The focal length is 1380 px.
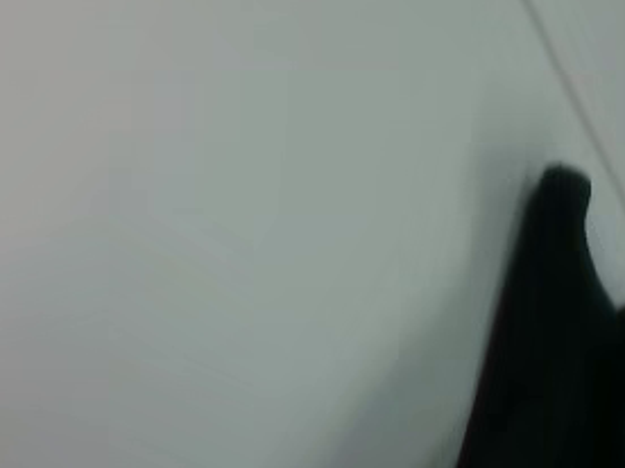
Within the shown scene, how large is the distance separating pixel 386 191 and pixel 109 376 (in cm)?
9.3

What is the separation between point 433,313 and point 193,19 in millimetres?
75

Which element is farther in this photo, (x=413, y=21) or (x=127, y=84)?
(x=413, y=21)

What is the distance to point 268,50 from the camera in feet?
0.744

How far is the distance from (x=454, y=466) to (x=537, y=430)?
0.027m

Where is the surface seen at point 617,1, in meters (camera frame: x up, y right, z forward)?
(0.071, 0.093, 0.424)

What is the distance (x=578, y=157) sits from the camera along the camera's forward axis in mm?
353

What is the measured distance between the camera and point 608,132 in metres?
0.380

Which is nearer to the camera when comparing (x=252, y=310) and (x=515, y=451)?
(x=252, y=310)

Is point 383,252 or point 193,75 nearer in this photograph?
point 193,75

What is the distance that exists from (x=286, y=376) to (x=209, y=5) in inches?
2.28

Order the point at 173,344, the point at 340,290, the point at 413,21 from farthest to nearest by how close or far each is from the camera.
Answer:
the point at 413,21 → the point at 340,290 → the point at 173,344

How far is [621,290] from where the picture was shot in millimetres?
354

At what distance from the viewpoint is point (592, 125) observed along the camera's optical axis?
14.51 inches

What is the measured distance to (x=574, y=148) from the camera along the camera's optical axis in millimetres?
353

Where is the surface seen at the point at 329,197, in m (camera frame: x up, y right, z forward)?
(0.006, 0.003, 0.230)

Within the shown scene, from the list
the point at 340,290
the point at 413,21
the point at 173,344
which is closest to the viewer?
the point at 173,344

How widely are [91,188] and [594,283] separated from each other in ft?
0.532

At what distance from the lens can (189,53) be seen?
0.205 m

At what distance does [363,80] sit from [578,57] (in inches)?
5.34

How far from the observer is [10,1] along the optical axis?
0.173 metres

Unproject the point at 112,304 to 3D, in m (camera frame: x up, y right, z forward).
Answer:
(-0.009, -0.025, 0.173)

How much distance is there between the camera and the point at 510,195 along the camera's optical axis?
0.998ft
